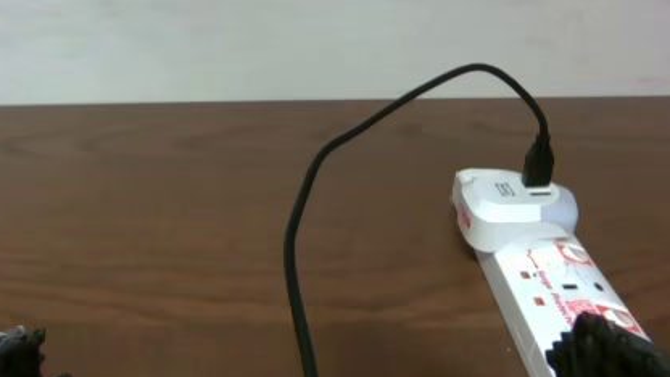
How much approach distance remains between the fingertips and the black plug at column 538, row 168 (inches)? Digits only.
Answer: 9.3
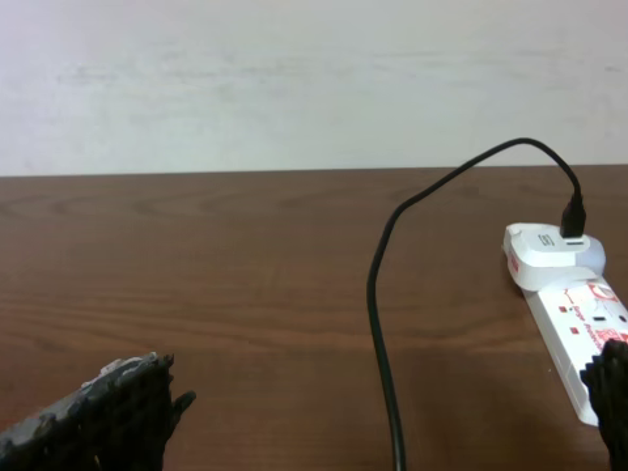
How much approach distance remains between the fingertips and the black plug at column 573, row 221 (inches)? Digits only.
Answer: 9.3
